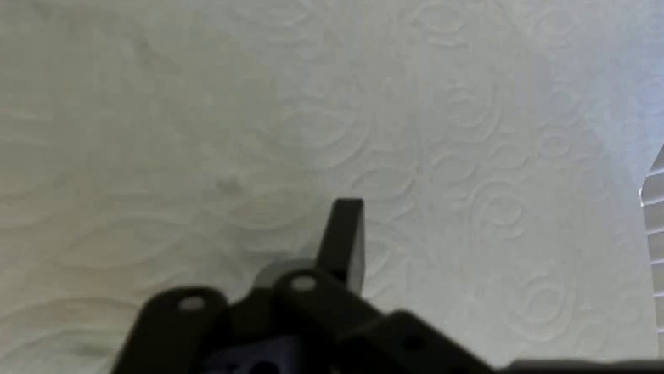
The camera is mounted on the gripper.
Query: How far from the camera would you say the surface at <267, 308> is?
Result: Looks like 0.118 metres.
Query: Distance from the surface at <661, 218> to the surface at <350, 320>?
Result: I'd say 0.321 metres.
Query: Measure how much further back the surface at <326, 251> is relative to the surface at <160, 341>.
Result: 0.028 metres farther.
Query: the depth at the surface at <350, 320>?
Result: Depth: 0.102 metres.
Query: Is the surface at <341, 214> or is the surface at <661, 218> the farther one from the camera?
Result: The surface at <661, 218> is further.
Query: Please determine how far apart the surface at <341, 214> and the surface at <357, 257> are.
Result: Around 0.012 metres.
